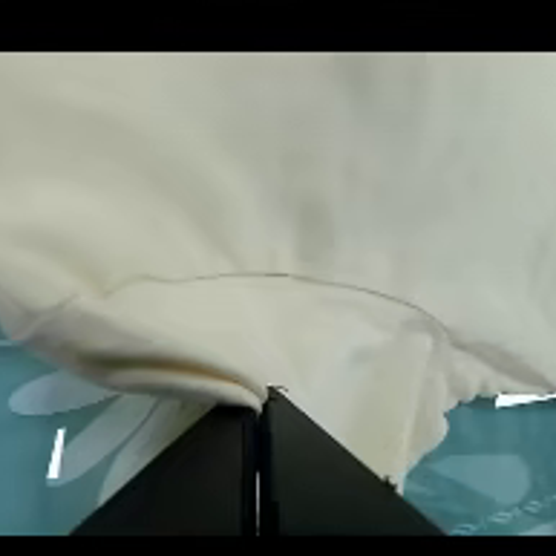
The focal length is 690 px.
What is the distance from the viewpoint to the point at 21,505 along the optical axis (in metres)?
0.184

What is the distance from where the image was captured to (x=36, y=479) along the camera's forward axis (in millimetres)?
184

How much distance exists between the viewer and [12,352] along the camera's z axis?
16.9 cm

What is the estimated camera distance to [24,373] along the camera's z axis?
0.172 m

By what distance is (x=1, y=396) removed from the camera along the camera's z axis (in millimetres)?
171

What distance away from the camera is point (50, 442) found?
18.3cm

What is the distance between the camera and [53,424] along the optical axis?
0.182 metres

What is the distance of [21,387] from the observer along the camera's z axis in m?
0.173

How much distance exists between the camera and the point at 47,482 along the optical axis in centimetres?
18.6
